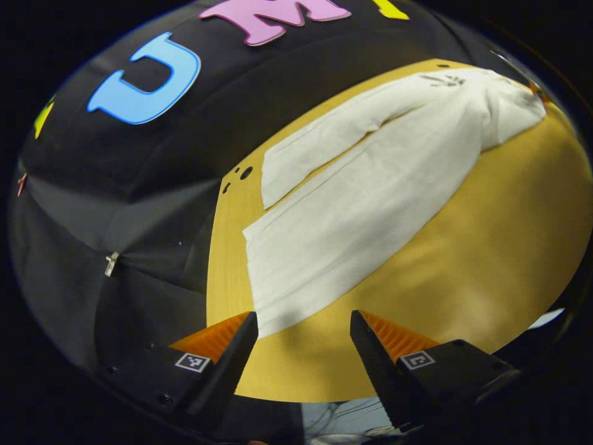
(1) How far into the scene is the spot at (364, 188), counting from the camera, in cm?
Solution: 24.8 centimeters.
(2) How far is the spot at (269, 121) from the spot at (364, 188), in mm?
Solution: 462 millimeters.
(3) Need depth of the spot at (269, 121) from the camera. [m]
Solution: 0.542 meters.
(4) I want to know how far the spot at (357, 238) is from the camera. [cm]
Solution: 21.6 centimeters.
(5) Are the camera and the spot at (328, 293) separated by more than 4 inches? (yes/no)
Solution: Yes.
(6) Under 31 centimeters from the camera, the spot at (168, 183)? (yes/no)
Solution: No.
